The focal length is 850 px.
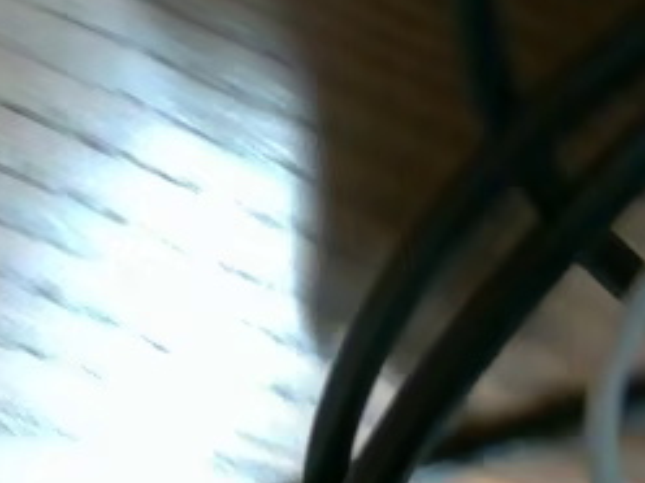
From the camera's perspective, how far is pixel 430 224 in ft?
0.30

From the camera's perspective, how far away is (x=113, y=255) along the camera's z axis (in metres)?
0.10

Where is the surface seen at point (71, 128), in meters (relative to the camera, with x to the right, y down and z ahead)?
(-0.026, -0.012, 0.088)

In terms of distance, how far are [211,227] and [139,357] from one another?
0.076 feet

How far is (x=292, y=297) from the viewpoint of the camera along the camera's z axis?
10.0 cm

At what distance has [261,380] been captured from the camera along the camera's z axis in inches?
4.25

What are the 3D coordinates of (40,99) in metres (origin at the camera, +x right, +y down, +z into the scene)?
(-0.029, -0.014, 0.086)

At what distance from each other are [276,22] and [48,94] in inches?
0.98

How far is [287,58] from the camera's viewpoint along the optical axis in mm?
82

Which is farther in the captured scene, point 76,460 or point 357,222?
point 76,460

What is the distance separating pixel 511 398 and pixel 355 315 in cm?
2.4

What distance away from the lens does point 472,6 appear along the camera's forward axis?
0.253 ft

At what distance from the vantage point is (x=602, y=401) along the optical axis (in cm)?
10.6

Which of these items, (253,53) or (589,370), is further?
(589,370)

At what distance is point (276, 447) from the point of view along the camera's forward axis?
116 millimetres

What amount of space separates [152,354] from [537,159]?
5.4cm

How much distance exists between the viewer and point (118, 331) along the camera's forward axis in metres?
0.10

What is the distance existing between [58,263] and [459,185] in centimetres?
4.7

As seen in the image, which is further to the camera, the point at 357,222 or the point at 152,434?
the point at 152,434

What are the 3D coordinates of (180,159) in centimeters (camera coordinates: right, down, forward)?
(-1.5, -0.9, 8.9)
